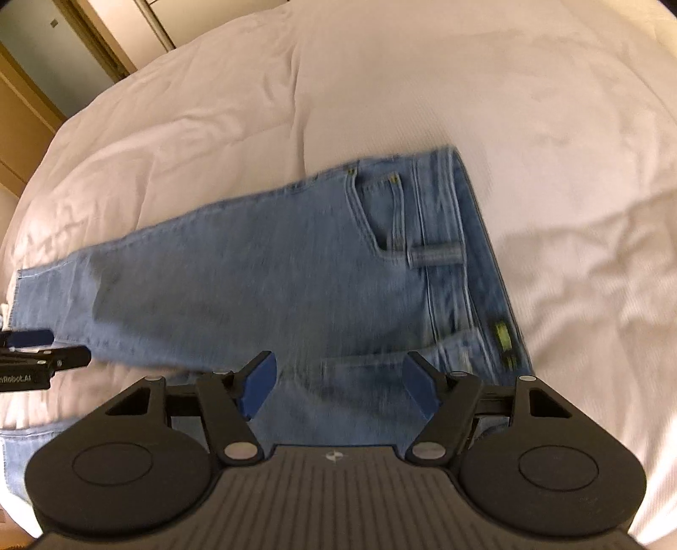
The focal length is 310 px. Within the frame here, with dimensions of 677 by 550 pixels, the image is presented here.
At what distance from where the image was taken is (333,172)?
0.328 metres

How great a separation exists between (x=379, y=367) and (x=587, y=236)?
0.257 meters

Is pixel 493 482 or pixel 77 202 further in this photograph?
pixel 77 202

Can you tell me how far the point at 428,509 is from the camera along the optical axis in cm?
4.1

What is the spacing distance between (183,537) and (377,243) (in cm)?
28.7

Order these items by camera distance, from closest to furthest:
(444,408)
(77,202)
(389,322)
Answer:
1. (444,408)
2. (389,322)
3. (77,202)

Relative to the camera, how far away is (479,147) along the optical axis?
270mm

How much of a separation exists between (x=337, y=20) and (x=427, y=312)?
1.675ft

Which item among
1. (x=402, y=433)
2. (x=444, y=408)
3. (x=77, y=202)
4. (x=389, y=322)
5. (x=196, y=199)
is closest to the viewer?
(x=444, y=408)

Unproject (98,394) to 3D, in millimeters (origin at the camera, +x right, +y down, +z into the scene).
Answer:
(-330, 153, 330)

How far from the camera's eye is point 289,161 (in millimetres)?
383

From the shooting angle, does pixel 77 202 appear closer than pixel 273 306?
No

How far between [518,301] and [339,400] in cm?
17.9

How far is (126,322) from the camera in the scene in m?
0.335

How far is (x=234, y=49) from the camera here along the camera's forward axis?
2.004 feet

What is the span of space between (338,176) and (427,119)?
0.370 feet

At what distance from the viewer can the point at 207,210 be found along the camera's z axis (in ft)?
1.287

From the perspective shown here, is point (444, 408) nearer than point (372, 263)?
Yes

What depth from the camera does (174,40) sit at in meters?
1.357

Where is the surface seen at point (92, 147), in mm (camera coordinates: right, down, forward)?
(-680, -382, 627)

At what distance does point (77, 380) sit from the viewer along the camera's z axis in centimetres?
34.3

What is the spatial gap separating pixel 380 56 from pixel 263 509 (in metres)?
0.443

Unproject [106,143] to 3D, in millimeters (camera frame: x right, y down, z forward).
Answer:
(-593, -363, 598)
